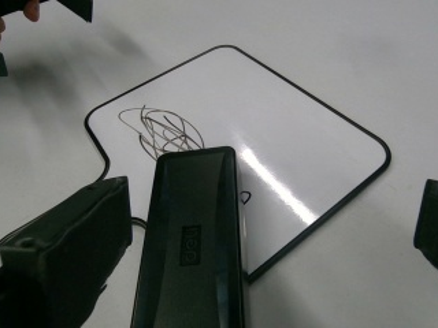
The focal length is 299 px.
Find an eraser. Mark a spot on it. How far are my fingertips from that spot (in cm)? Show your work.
Where the fingertips would meet: at (265, 181), depth ≈ 11.2 cm
Eraser: at (192, 239), depth ≈ 14.6 cm
Forward = object depth - fingertip depth = 14.6 - 11.2 = 3.4 cm
Right of the fingertips ≈ -3.3 cm
Down from the fingertips ≈ 3.1 cm
Total distance = sqrt(forward^2 + right^2 + down^2) = sqrt(3.4^2 + (-3.3)^2 + 3.1^2) = 5.7 cm
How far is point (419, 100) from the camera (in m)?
0.231
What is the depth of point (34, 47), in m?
0.360
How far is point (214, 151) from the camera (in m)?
0.180
